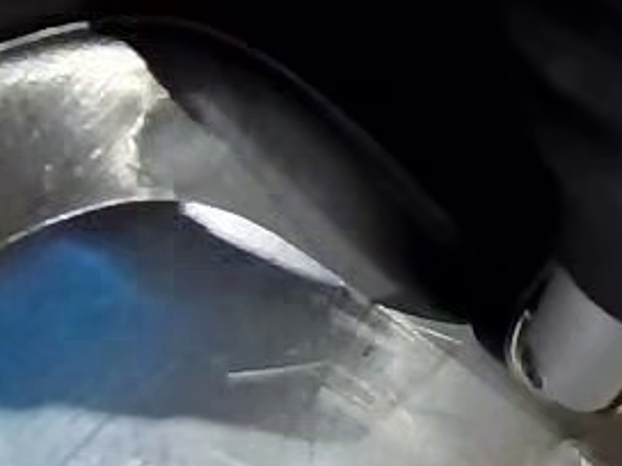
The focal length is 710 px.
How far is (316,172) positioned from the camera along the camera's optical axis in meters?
0.109

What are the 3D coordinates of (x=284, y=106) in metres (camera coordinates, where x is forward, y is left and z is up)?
(0.109, 0.004, 0.018)

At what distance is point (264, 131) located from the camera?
107mm

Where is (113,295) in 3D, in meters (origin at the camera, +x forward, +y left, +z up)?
(0.095, 0.025, -0.008)

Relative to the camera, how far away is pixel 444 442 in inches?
4.60

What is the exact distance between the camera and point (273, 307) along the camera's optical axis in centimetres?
10.3

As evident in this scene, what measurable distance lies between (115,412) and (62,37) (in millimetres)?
50

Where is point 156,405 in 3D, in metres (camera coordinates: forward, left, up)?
(0.095, 0.020, -0.023)

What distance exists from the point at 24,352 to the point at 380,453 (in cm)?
5.4

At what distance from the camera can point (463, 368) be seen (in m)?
0.120

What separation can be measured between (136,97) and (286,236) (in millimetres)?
27

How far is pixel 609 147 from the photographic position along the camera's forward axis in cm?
6.8

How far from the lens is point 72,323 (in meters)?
0.094

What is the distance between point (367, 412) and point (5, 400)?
5.0 cm

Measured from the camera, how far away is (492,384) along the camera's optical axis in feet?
0.405

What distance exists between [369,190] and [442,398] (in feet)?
0.123

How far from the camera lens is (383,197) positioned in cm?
11.3
